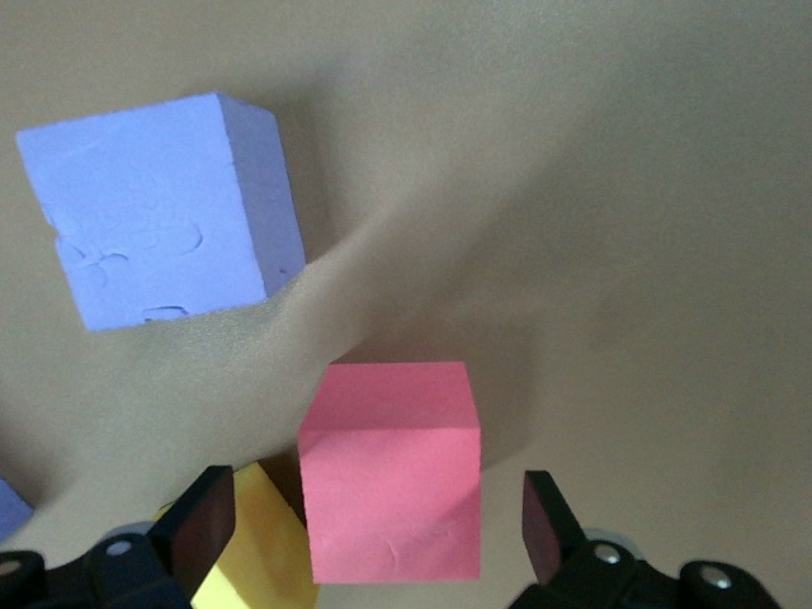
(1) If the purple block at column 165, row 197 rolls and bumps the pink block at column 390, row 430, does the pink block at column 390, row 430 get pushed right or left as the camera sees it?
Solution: right
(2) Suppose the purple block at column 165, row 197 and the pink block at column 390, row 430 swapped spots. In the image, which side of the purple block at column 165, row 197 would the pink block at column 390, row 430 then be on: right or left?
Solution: left
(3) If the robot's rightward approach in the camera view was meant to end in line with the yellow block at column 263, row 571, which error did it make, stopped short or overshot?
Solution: overshot
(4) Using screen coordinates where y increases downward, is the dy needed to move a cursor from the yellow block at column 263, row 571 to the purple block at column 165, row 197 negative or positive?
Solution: negative
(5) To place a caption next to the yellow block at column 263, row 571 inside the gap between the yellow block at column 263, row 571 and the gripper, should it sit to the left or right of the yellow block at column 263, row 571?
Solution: right
